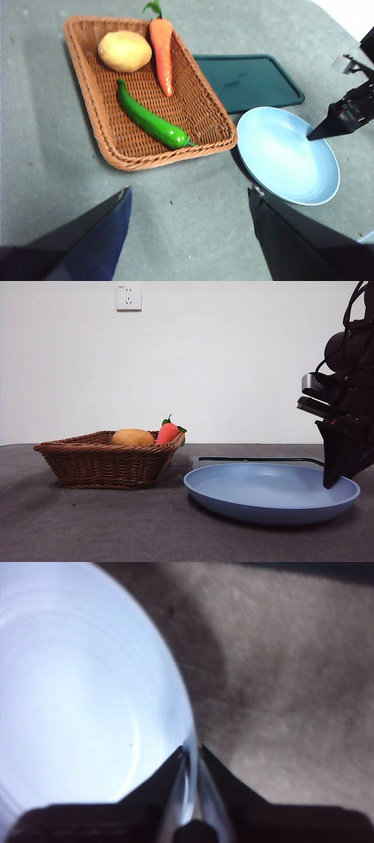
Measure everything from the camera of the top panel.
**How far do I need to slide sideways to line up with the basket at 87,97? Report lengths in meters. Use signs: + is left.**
+0.132

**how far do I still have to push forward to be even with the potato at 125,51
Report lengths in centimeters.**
31.5

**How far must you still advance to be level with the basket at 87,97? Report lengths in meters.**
0.220

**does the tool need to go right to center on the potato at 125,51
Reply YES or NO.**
NO.

